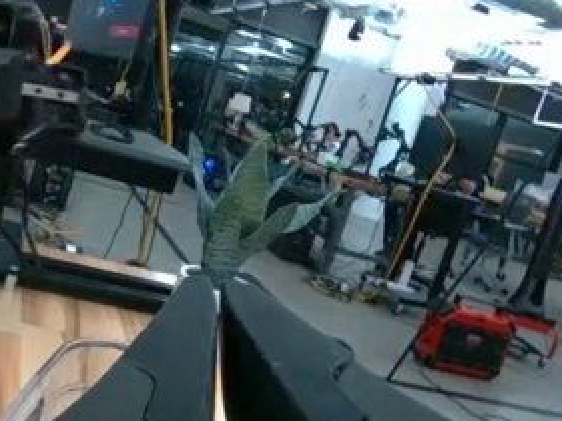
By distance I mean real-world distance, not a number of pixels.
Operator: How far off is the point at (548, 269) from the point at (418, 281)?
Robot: about 82 centimeters
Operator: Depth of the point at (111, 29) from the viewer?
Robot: about 121 centimeters
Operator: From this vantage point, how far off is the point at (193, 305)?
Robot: about 9 centimeters
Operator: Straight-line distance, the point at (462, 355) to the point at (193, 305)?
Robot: about 389 centimeters
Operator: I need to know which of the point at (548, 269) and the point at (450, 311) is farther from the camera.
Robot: the point at (548, 269)
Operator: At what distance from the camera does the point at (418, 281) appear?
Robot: about 459 centimeters
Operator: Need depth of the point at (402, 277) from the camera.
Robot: about 457 centimeters
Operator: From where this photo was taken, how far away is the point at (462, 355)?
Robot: about 378 centimeters
